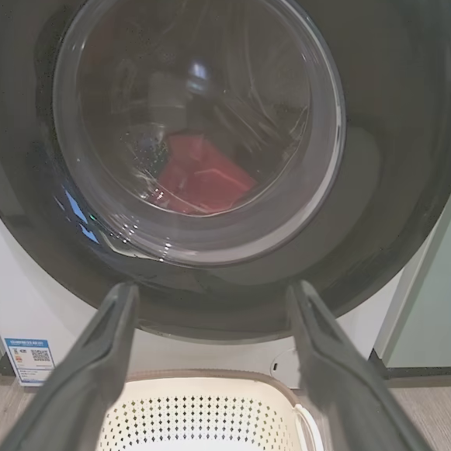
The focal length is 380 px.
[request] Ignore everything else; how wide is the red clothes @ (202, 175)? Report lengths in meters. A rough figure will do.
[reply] 0.10 meters
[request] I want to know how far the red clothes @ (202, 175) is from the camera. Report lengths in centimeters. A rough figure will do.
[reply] 48 centimeters
